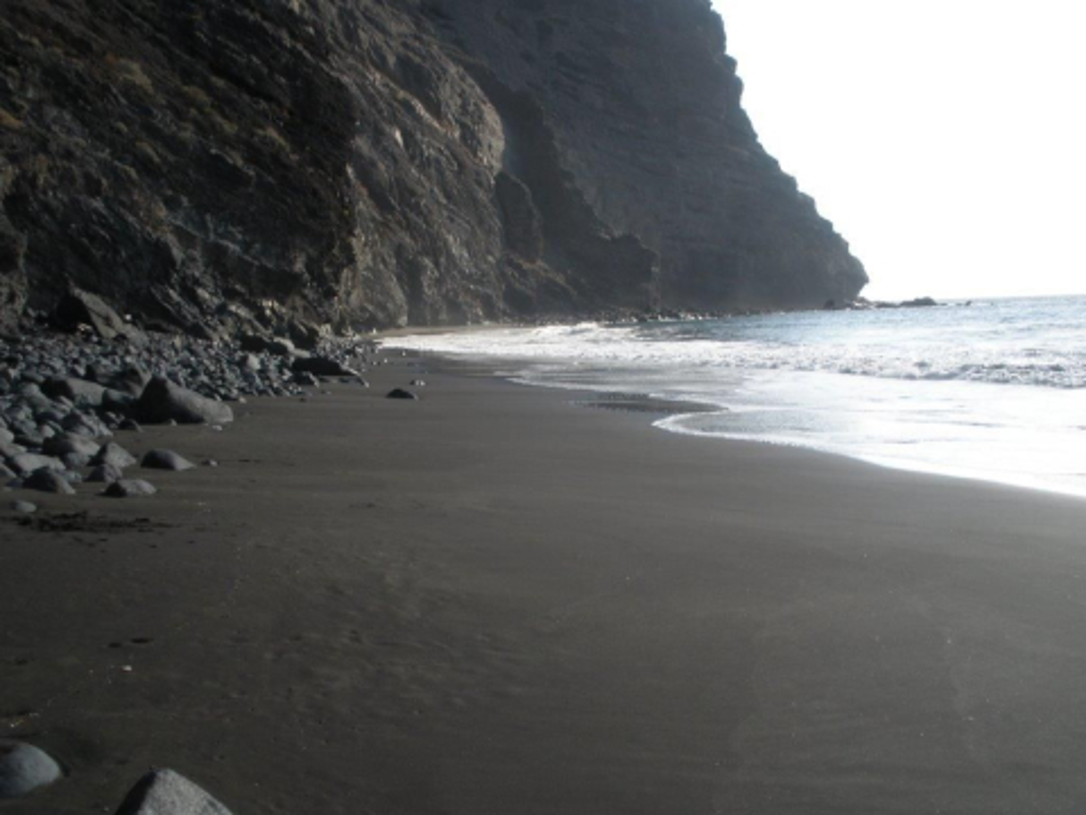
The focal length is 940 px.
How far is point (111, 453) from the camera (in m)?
5.15
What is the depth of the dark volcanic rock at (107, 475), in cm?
463.7
